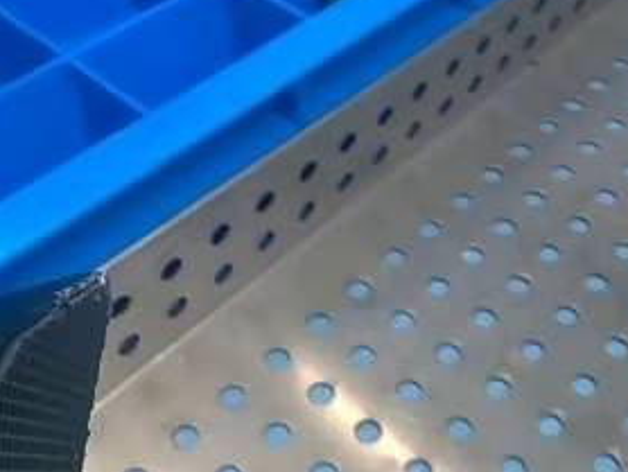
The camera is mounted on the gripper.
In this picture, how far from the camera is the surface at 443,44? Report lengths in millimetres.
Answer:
258 millimetres
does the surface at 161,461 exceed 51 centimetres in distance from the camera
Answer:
no
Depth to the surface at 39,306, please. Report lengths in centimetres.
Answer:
8.5 centimetres
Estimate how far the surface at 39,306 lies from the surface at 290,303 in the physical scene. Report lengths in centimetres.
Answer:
16.1 centimetres
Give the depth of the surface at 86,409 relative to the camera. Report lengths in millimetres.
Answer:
95 millimetres
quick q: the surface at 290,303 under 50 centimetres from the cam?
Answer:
yes
